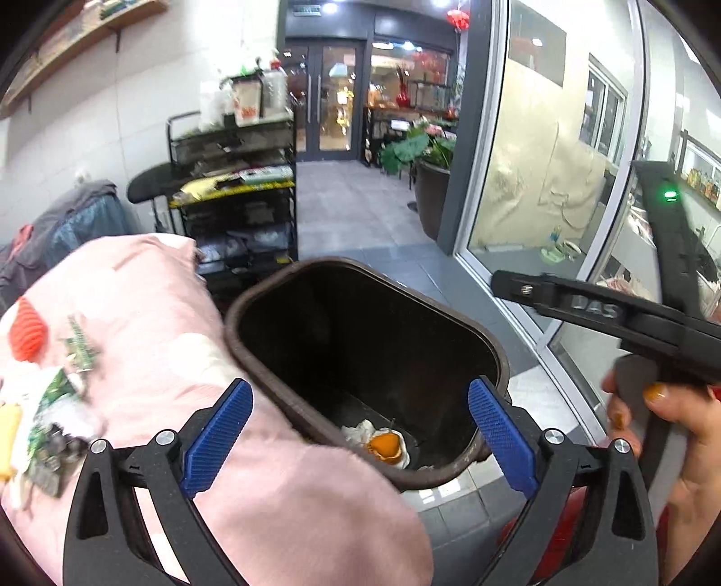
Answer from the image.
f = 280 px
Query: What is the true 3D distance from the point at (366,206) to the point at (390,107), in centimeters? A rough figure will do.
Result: Estimated: 209 centimeters.
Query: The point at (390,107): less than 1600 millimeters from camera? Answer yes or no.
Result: no
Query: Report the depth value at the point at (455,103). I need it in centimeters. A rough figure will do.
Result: 342 centimeters.
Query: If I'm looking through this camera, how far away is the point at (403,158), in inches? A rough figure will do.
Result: I'd estimate 69 inches.
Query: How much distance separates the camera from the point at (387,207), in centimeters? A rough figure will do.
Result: About 256 centimeters.
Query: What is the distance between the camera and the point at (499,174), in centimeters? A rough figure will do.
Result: I'd say 131 centimeters.
